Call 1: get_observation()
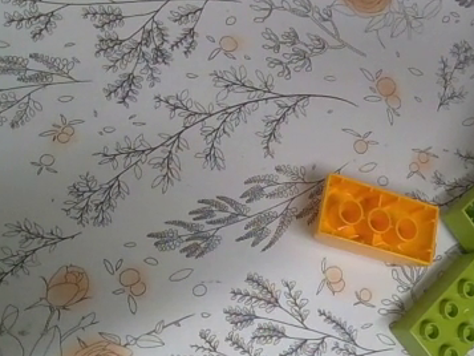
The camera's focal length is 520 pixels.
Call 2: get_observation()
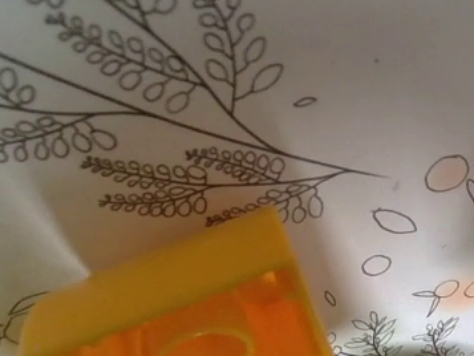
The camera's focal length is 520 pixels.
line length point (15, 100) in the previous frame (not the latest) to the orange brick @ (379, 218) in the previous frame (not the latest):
18.0 cm
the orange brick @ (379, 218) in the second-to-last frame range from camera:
25.7 cm
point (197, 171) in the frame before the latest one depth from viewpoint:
25.8 cm
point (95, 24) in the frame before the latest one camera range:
26.6 cm
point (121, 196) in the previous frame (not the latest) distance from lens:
24.6 cm
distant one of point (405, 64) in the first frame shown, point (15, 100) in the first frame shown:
Point (405, 64) in the first frame shown
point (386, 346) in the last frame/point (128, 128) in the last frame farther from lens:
Point (386, 346) in the last frame
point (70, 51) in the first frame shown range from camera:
25.9 cm
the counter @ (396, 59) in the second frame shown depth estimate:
6.9 cm
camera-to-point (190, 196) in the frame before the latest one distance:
25.4 cm
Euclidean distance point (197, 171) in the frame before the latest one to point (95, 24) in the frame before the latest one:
8.6 cm
